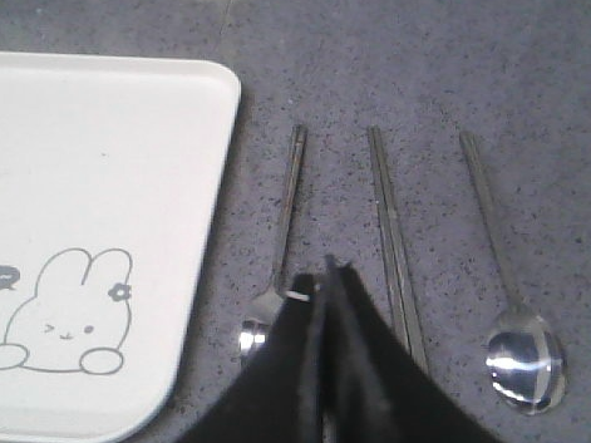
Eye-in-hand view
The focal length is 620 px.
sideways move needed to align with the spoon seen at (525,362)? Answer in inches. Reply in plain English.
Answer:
The horizontal offset in the image from the tool tip to the spoon seen at (525,362) is 3.8 inches right.
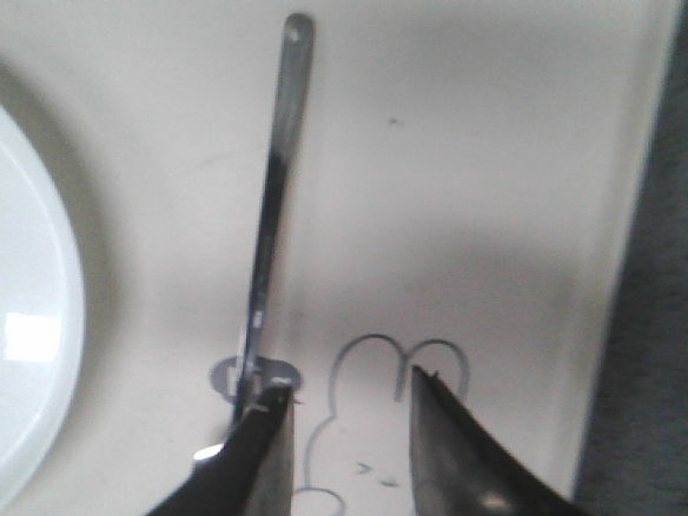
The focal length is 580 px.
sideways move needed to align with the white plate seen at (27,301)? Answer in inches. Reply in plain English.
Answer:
The horizontal offset in the image from the tool tip to the white plate seen at (27,301) is 4.3 inches left.
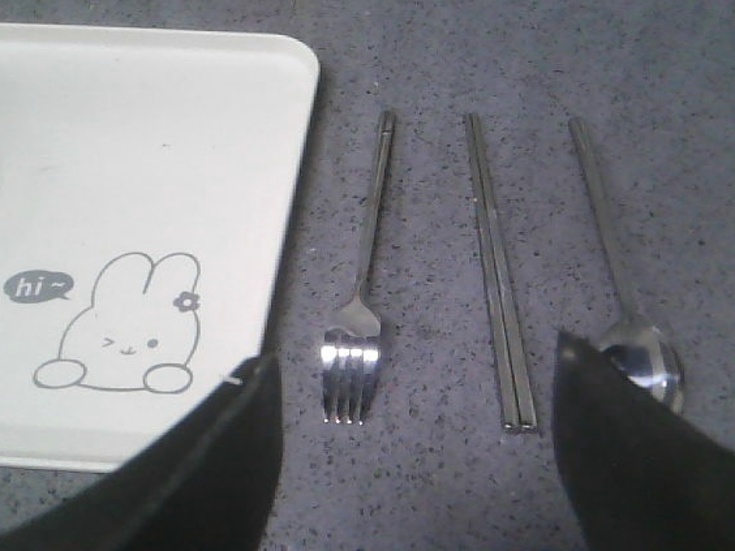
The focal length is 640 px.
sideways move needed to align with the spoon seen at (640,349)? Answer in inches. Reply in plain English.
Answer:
The horizontal offset in the image from the tool tip to the spoon seen at (640,349) is 3.9 inches right.
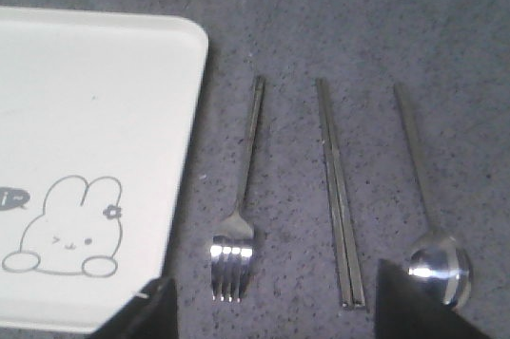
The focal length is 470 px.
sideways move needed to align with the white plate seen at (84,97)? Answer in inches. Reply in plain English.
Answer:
The horizontal offset in the image from the tool tip to the white plate seen at (84,97) is 5.7 inches left.
